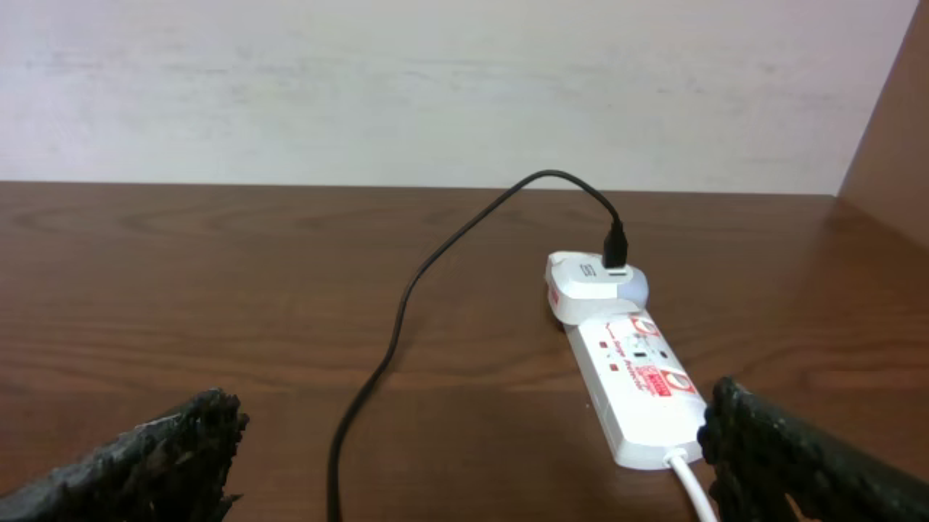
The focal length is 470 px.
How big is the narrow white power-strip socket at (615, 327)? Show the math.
True size ≈ 14.8 cm
Edge pixels: (585, 254), (669, 455)
Size in pixels = √((669 - 585)² + (455 - 254)²) = 218 px
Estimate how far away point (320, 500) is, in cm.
24.7
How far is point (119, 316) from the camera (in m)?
0.37
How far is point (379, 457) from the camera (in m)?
0.27
